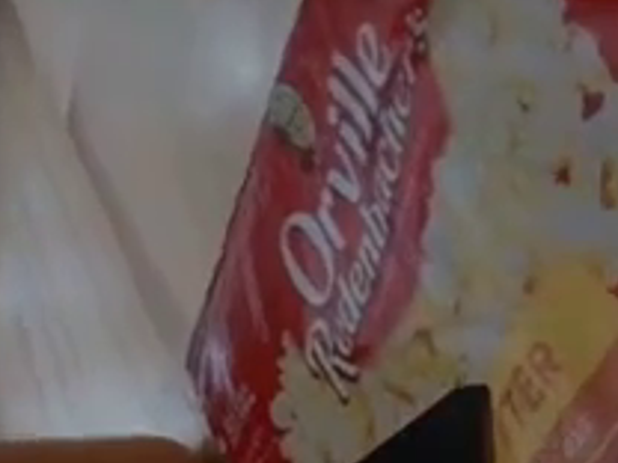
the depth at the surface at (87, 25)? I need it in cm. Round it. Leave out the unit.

32

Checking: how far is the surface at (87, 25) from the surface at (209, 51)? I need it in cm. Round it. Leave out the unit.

9

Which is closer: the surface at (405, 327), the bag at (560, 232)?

bag at (560, 232)

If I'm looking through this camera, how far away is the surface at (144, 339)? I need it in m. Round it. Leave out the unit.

0.29

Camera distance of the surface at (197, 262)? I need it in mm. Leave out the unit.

253

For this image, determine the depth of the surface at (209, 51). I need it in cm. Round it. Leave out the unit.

24

